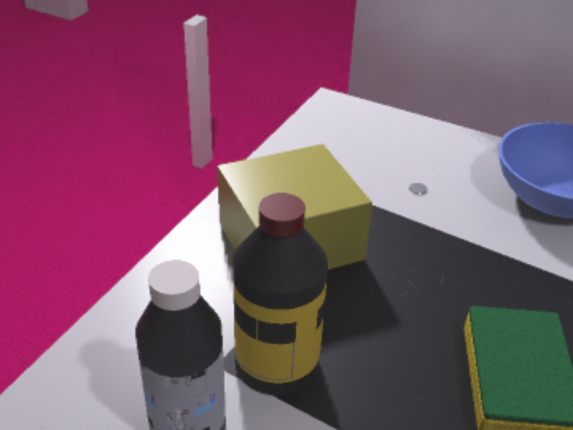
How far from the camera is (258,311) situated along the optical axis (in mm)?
492

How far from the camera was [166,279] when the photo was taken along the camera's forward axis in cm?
42.7

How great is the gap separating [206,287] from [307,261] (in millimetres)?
175

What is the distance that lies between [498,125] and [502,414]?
546 millimetres

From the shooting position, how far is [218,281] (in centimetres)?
64.0

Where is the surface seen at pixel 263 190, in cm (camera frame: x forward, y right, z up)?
(63.5, -2.0, 2.1)

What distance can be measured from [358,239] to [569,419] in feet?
0.752

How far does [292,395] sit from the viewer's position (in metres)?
0.543

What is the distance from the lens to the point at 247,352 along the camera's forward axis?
0.525 metres

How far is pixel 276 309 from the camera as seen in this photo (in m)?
0.487

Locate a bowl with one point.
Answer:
(569,169)

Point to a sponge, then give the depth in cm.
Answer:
(522, 376), 53.1 cm

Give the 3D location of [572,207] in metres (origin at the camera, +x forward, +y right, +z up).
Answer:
(0.681, 0.263, 0.006)

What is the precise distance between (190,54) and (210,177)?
1.296 feet

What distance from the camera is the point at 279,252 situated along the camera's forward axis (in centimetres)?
47.5

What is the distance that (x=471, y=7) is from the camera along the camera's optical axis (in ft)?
2.966
